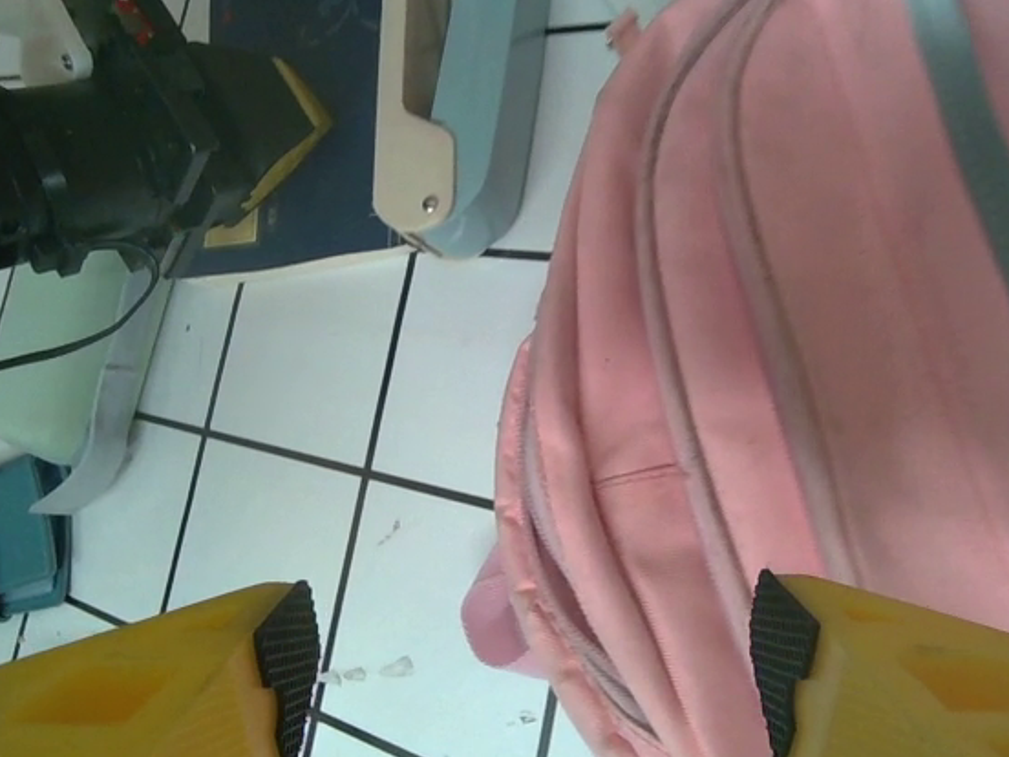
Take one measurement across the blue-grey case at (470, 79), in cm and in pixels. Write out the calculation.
Actual size ~ 6.6 cm
Edges: (379, 73), (542, 85)
Apparent size = sqrt((542 - 379)**2 + (85 - 73)**2) = 163 px
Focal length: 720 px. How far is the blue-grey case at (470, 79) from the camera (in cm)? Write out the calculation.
Depth = focal length * actual size / apparent size = 720 * 6.6 / 163 = 29.2 cm
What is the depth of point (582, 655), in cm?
19.6
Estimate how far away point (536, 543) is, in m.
0.208
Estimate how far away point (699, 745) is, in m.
0.173
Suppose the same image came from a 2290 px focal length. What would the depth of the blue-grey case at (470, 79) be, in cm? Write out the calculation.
Depth = focal length * actual size / apparent size = 2290 * 6.6 / 163 = 92.7 cm
